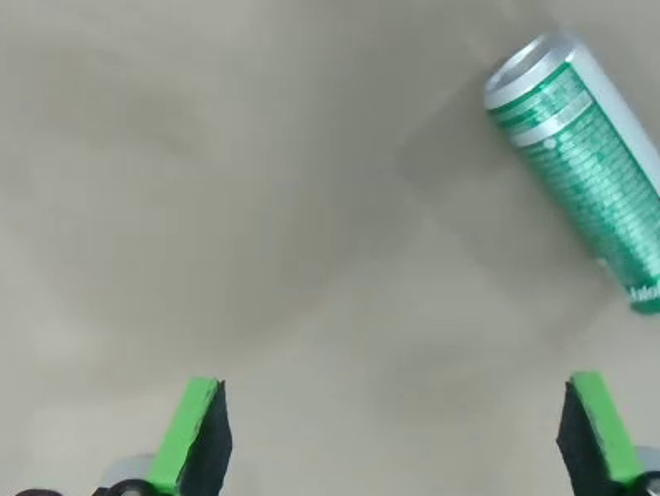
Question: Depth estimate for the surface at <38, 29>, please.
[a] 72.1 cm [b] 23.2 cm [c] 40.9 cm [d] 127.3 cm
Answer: b

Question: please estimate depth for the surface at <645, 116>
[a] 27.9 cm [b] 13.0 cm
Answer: a

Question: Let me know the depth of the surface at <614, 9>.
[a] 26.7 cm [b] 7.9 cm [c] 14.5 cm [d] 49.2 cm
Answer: a

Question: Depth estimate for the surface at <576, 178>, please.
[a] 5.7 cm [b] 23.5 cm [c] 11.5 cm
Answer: b

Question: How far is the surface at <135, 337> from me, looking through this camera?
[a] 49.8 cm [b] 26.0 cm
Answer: b

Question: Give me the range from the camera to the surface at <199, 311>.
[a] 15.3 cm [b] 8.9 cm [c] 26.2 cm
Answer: c

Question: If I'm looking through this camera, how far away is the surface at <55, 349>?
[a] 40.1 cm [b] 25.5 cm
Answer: b

